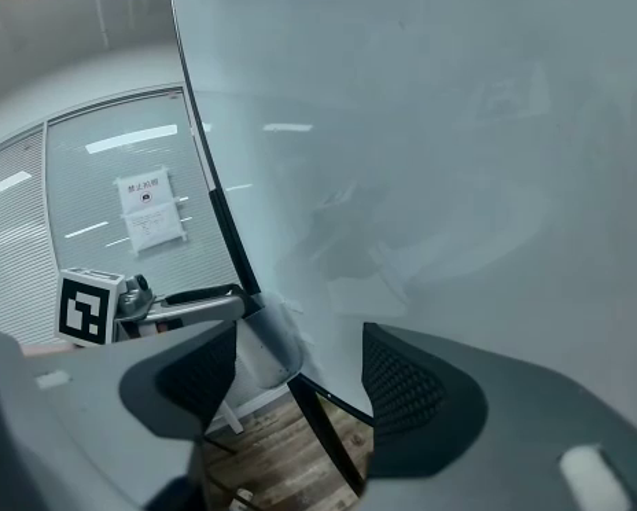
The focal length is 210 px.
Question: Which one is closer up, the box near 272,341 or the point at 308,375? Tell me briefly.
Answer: The box near 272,341 is in front.

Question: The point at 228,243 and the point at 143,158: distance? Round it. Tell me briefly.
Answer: That's roughly 51 inches.

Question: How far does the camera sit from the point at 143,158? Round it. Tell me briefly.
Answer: About 37 inches from the camera.

